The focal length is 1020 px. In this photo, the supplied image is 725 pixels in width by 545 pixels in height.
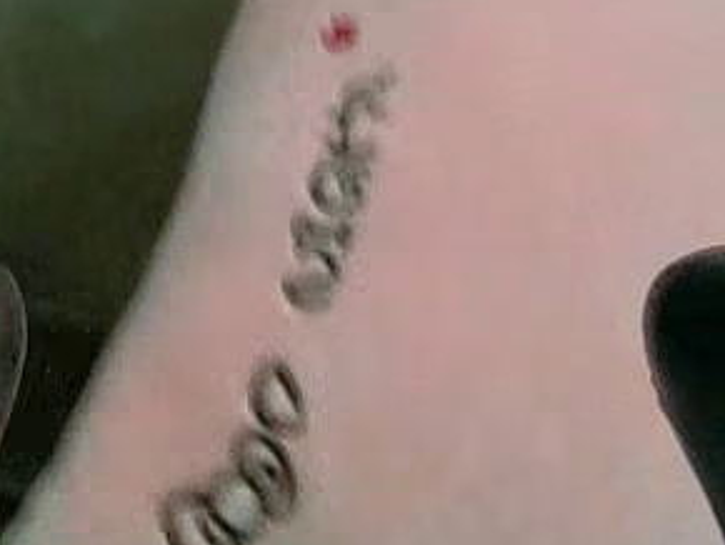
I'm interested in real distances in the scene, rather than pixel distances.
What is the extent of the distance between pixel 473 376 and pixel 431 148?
5.2cm

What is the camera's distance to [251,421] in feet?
0.695

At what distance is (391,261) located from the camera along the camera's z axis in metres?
0.215

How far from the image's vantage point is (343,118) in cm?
23.3

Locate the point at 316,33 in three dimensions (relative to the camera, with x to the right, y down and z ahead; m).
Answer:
(-0.012, -0.059, 0.249)

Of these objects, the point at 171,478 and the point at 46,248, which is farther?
the point at 46,248

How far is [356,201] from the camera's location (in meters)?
0.222

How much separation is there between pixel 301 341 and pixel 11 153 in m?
0.243

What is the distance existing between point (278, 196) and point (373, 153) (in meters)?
0.023

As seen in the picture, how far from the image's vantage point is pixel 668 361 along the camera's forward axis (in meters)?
0.109

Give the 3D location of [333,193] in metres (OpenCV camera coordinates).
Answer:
(-0.007, -0.017, 0.224)

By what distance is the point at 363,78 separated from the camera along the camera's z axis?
0.237 m

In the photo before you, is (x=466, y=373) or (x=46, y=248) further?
(x=46, y=248)

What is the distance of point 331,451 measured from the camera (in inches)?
8.08

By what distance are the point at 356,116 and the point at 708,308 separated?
14.2 centimetres

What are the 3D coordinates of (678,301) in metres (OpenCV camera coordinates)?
(0.032, 0.003, 0.107)

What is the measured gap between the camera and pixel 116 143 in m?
0.408

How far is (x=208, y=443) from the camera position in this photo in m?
0.213

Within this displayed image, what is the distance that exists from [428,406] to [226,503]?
46mm

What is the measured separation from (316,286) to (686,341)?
0.393 feet
